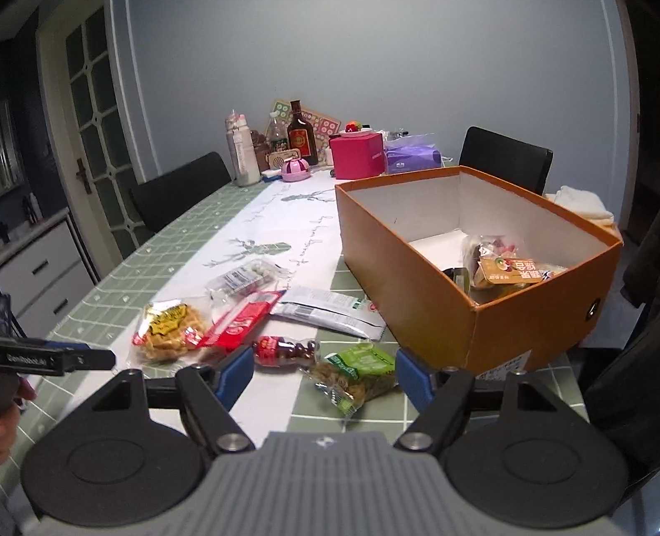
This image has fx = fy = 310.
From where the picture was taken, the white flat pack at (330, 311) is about 35.6 cm away.
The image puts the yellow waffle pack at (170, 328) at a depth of 33.9 cm.
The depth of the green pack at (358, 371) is 24.9 cm.
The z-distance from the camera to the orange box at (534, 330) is 20.0 cm.
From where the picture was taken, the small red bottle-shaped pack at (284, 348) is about 29.5 cm away.
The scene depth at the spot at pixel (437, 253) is 45.0 cm.
